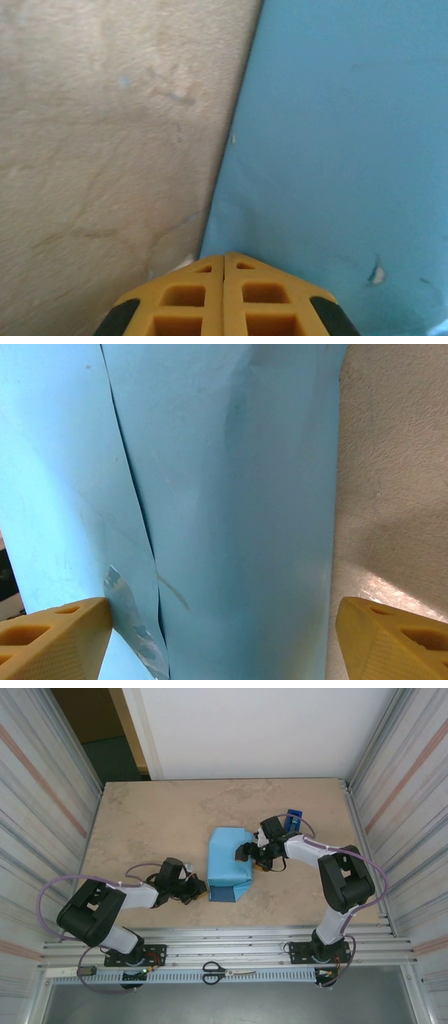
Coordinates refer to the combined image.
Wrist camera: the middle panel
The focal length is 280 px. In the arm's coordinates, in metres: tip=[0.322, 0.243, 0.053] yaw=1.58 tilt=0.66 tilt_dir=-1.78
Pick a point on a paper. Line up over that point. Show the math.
Paper: at (231, 484)
Going straight down, the gripper lands at: (224, 609)
Offset right in the picture ≈ 0.003 m
Offset up in the picture ≈ 0.044 m
Picture right, in the arm's axes = (cos(yaw), sin(yaw)) = (cos(1.58), sin(1.58)) = (-0.009, 1.000)
Picture up, in the arm's axes = (-sin(yaw), cos(yaw)) = (-1.000, -0.009)
Move = offset right × picture right + offset up × picture up = 0.003 × (-0.009, 1.000) + 0.044 × (-1.000, -0.009) = (-0.044, 0.003) m
Target = tip + move = (0.322, 0.243) + (-0.044, 0.003) = (0.278, 0.246) m
Distance to move = √((-0.044)² + 0.003²) = 0.044 m
Already lined up (within 0.02 m)? 0.044 ≥ 0.02, so no
